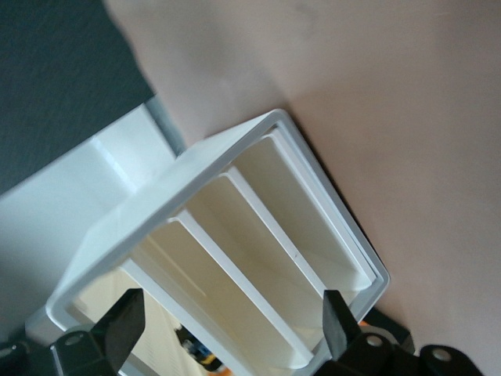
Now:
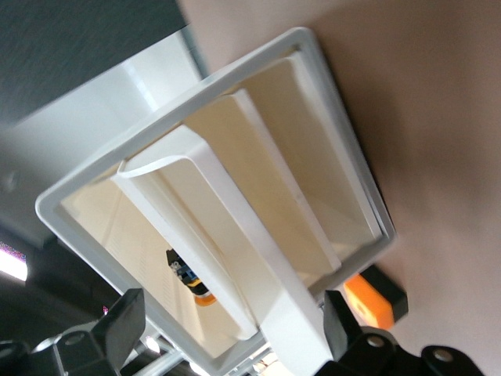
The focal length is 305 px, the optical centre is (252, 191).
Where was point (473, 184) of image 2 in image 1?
[449, 225]
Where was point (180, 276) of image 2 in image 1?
[192, 355]
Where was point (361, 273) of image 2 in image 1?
[364, 319]
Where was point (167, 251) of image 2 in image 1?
[177, 331]
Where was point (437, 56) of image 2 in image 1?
[397, 129]
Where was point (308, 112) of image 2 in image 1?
[291, 177]
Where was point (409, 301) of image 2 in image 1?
[413, 338]
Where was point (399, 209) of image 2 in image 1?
[388, 252]
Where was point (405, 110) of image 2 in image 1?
[379, 170]
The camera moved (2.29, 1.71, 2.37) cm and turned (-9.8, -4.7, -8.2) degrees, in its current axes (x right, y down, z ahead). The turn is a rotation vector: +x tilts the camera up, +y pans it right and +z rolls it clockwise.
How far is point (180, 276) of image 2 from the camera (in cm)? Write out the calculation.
Same point in image 1: (192, 355)
Lens distortion: small
With the camera's turn undone = (192, 355) rotated by (9.8, 4.7, 8.2) degrees = (204, 284)
Parallax in x = 204 - 180 = 24 px
Pixels from centre = 204 - 252 = -48 px
Depth = (focal length * move right - pixels from centre * move ahead) / parallax = (305 * 2.29 - (-48) * 2.37) / 24 = (698.45 - (-113.76)) / 24 = 812.21 / 24 = 33.8 cm
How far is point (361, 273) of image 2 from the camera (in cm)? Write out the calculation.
Same point in image 1: (364, 319)
Lens distortion: small
With the camera's turn undone = (364, 319) rotated by (9.8, 4.7, 8.2) degrees = (370, 280)
Parallax in x = 370 - 361 = 9 px, too small to triangulate
Estimated depth ~ 53.2 cm
